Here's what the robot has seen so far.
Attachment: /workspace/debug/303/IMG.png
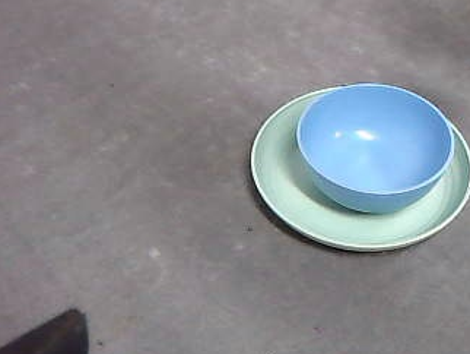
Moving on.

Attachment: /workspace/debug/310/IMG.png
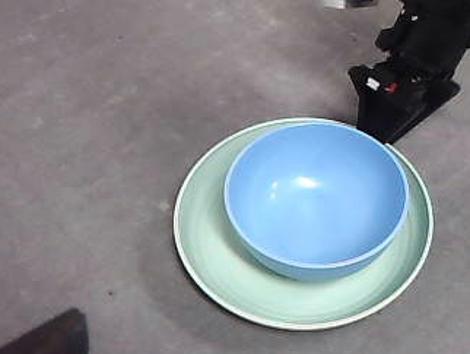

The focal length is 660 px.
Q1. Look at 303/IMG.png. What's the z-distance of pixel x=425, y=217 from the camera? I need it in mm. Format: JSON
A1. {"answer_mm": 553}

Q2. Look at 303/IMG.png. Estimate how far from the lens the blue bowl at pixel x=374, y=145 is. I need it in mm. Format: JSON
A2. {"answer_mm": 609}

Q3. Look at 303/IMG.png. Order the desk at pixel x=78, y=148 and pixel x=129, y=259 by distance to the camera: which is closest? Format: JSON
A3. {"answer": "pixel x=129, y=259"}

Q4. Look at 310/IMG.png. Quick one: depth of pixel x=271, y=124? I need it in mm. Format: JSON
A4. {"answer_mm": 588}

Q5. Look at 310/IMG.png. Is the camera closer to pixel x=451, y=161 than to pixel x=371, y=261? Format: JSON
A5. {"answer": false}

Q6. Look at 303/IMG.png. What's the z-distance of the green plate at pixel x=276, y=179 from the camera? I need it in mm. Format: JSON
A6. {"answer_mm": 594}

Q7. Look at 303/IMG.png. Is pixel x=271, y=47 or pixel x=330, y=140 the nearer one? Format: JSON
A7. {"answer": "pixel x=330, y=140"}

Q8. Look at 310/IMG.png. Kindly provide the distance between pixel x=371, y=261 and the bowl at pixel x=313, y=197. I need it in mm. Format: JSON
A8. {"answer_mm": 88}

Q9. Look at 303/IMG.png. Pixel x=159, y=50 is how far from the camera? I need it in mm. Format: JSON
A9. {"answer_mm": 746}

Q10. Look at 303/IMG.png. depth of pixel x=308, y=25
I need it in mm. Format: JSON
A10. {"answer_mm": 766}

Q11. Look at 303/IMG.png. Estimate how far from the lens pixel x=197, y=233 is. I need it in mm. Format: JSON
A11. {"answer_mm": 570}

